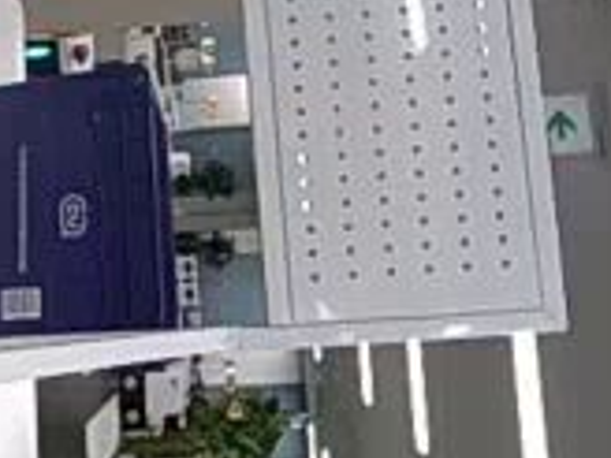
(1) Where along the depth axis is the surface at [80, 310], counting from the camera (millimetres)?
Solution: 1318
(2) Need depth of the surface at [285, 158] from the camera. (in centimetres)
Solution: 56
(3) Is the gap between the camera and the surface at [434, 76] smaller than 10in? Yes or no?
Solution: No.
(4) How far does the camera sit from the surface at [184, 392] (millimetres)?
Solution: 7753
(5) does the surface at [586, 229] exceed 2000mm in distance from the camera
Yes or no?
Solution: Yes.
